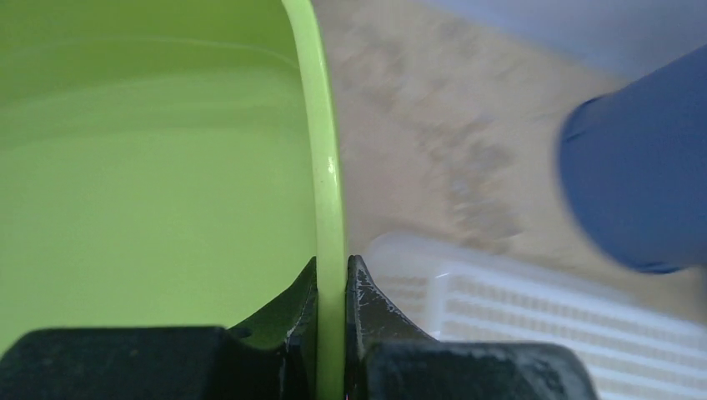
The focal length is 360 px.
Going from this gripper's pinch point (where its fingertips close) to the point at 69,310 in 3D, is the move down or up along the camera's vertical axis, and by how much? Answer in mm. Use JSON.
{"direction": "down", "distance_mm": 37}

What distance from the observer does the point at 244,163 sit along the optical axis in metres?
0.218

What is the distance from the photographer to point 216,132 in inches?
8.71

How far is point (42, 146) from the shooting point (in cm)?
22.0

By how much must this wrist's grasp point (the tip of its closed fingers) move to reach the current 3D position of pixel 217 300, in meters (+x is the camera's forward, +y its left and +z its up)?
(0.046, 0.070, -0.029)

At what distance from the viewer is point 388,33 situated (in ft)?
1.441

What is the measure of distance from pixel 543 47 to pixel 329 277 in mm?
539

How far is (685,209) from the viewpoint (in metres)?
0.335

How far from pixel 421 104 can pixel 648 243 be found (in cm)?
29.2

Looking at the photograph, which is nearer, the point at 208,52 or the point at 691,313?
the point at 208,52

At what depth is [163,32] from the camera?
0.684 ft

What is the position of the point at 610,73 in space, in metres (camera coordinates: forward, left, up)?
(0.526, -0.374, 0.193)

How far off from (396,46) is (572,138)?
245 mm

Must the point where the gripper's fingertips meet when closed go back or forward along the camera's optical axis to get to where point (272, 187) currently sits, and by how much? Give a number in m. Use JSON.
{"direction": "forward", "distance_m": 0.066}

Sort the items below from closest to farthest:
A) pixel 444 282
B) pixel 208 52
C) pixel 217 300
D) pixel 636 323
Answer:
pixel 217 300
pixel 208 52
pixel 444 282
pixel 636 323

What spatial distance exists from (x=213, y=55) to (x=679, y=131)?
1.309 feet

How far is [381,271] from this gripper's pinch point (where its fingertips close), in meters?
0.219

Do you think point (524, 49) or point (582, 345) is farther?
point (524, 49)

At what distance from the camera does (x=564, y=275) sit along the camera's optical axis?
1.359 feet

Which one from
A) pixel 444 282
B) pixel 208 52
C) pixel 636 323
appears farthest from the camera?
pixel 636 323

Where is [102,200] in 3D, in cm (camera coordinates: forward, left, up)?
(21.7, 15.6, 0.2)

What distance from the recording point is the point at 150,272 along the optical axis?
0.207 meters

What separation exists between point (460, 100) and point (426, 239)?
0.602 feet

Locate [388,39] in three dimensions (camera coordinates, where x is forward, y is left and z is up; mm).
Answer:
(437, -37, 201)

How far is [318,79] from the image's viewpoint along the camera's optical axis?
0.397 ft

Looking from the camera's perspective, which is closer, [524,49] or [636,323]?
[636,323]

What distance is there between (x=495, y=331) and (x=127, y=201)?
0.353 metres
